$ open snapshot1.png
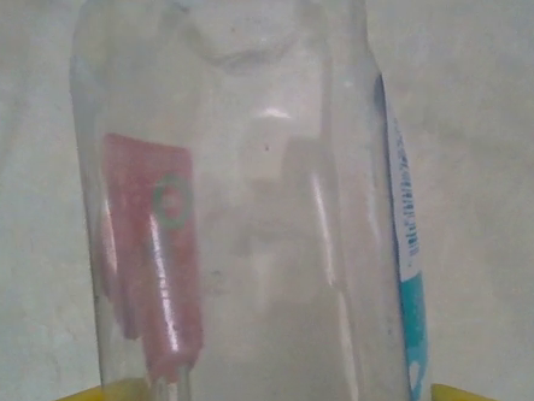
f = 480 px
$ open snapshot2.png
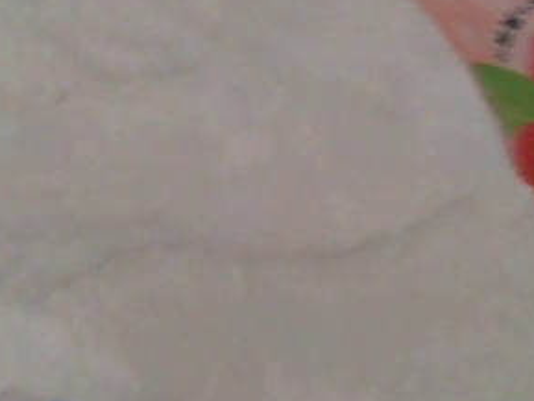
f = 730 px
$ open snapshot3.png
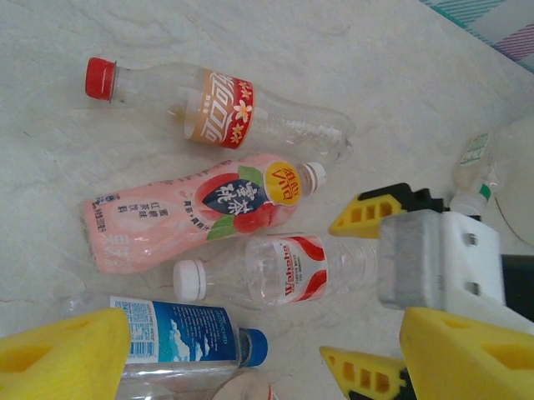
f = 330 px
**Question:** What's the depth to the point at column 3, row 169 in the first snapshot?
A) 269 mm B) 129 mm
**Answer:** A

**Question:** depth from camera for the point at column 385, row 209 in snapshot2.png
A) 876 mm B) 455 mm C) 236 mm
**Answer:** B

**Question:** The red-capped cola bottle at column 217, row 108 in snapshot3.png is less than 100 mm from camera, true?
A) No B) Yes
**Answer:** A

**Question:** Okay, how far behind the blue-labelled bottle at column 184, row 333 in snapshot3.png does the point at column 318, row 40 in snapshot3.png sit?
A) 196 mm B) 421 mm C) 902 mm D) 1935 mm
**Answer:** A

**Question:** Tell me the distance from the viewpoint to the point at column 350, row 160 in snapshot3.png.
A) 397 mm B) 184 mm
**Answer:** A

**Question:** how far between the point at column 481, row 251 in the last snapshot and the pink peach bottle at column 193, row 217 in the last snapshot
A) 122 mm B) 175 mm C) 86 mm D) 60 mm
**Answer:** B

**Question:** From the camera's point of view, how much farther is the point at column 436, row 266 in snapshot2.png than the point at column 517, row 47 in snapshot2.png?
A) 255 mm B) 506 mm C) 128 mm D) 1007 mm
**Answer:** A

